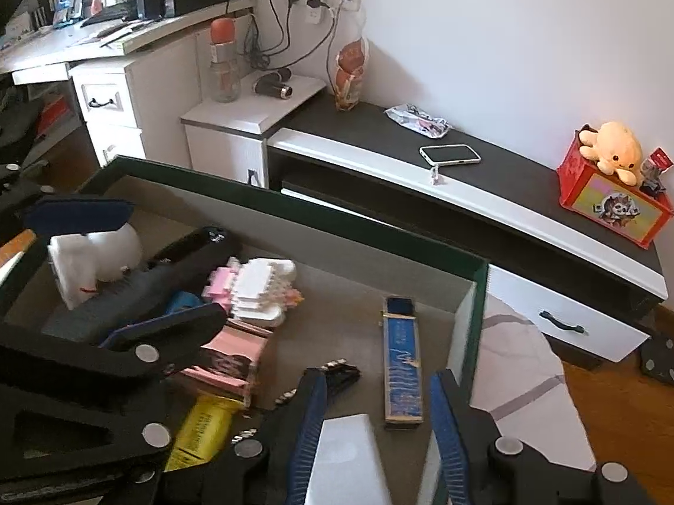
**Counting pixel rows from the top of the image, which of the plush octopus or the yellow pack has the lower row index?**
the plush octopus

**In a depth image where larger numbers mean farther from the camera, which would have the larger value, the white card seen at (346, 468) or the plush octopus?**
the plush octopus

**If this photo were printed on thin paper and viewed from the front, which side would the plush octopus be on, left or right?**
right

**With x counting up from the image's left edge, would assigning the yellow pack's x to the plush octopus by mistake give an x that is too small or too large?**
too small

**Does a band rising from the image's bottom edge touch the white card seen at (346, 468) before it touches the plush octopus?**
yes

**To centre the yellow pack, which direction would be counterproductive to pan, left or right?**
right

